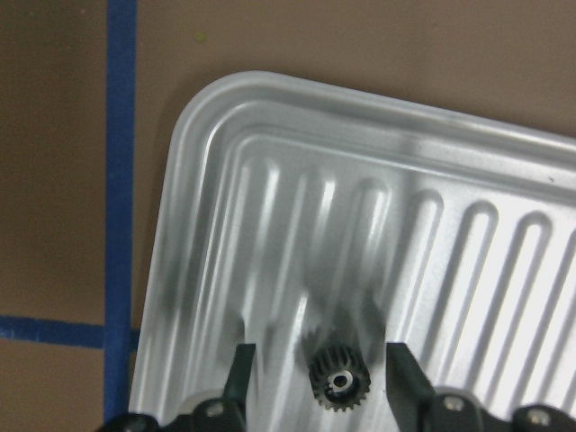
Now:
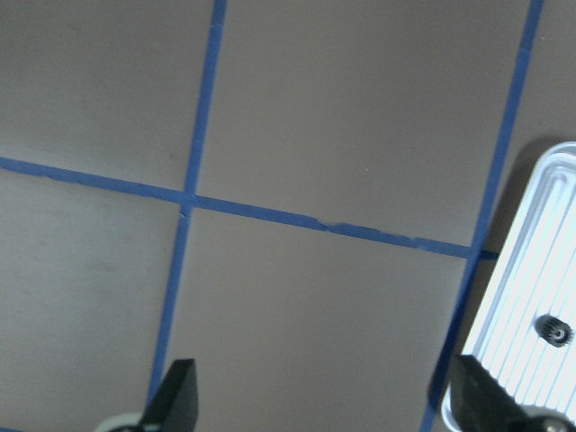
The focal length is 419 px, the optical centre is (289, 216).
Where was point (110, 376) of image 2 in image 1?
out of view
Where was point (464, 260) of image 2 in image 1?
[102, 352]
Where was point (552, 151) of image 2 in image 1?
[216, 103]
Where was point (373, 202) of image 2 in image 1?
out of view
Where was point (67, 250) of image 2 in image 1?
out of view
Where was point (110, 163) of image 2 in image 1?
out of view
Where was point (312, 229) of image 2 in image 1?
out of view
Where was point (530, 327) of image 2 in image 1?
out of view
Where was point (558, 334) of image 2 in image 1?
out of view
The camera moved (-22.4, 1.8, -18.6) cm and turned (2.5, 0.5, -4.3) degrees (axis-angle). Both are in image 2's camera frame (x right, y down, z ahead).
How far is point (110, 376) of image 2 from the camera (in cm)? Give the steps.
In image 1: out of view, so can't triangulate
Estimated depth ≈ 36.3 cm
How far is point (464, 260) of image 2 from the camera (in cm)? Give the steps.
In image 1: (102, 352)
Lens distortion: small
With the camera's turn undone = (102, 352) rotated by (-2.5, -0.5, 4.3) degrees = (84, 358)
Parallax in x = 84 - 464 = -380 px
Pixels from centre = 84 - 289 = -205 px
Depth = (focal length · move right - pixels from centre · move ahead) / parallax = (419 · (-22.4) - (-205) · (-18.6)) / (-380) = (-9385.6 - 3813) / (-380) = -13198.6 / (-380) = 34.7 cm
